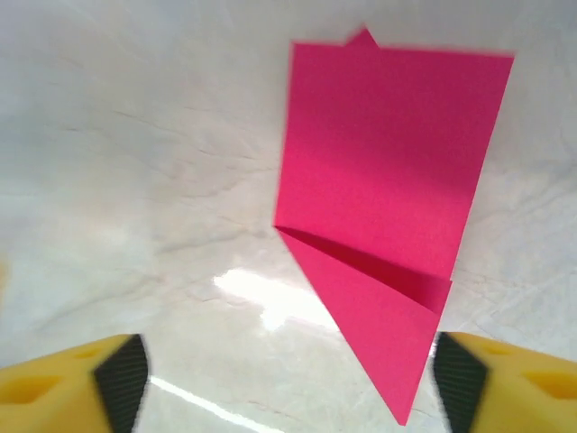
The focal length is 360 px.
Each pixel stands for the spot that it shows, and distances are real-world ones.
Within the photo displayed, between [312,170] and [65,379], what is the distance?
0.144 meters

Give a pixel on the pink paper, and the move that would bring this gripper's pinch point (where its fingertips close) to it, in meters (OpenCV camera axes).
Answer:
(378,180), offset (0.046, -0.054, 0.086)

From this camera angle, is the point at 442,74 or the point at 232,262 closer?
the point at 442,74

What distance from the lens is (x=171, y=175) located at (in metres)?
0.211

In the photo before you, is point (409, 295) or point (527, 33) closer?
point (527, 33)

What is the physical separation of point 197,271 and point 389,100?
145 mm

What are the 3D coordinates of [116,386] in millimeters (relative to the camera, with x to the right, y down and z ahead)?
(-38, 38, 79)

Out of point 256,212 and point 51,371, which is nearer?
point 51,371

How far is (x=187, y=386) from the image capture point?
23.7cm

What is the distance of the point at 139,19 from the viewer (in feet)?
0.651

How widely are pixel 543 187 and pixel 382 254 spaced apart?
7.8 cm

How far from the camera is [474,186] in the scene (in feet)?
0.547

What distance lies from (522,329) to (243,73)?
0.629 feet

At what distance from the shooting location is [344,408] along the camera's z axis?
208 millimetres

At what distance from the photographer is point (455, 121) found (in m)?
0.164

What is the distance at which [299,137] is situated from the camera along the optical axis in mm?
186

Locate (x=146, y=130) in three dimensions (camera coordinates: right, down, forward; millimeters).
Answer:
(-82, -52, 210)

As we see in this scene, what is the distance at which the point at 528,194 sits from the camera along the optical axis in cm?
16.1
